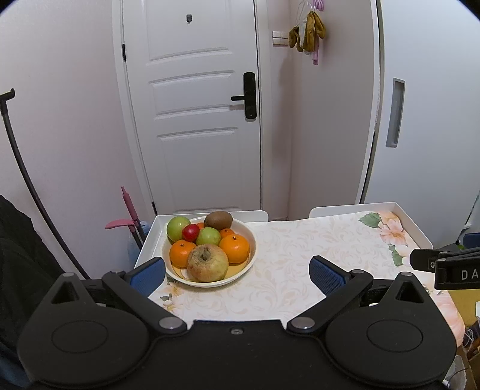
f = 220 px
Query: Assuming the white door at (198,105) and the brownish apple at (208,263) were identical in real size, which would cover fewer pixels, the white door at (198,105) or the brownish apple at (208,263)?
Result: the white door
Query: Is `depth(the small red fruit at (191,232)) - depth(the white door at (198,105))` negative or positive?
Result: negative
